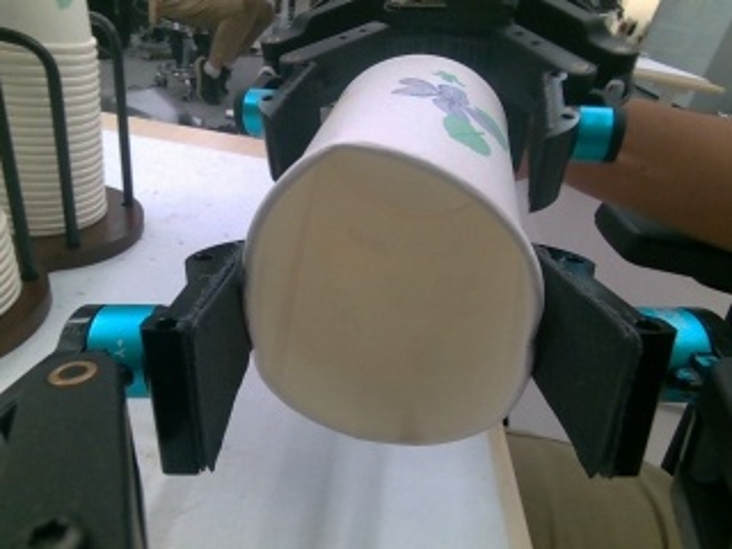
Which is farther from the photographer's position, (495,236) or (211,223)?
(211,223)

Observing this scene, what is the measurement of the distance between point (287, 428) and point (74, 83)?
0.216 meters

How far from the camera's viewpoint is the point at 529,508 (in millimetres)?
313

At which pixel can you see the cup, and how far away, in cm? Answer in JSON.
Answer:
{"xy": [392, 298], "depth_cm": 8.9}

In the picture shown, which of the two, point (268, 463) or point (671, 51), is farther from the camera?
point (671, 51)

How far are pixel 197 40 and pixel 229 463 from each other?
3381 mm

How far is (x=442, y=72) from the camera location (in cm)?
11.2

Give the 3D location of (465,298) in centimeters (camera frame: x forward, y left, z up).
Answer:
(8.8, -1.7, -0.4)

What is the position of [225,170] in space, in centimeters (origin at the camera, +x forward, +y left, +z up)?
(45.9, 13.2, 9.8)

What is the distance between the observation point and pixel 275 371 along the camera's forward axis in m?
0.098

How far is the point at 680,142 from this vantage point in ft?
1.011

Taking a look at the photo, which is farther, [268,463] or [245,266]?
[268,463]

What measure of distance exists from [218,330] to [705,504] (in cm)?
7.5

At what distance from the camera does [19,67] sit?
0.775 feet

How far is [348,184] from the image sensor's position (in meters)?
0.083

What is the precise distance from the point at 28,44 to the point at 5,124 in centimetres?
4.2

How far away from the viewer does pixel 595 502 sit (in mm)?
320

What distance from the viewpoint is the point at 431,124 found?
0.087 metres
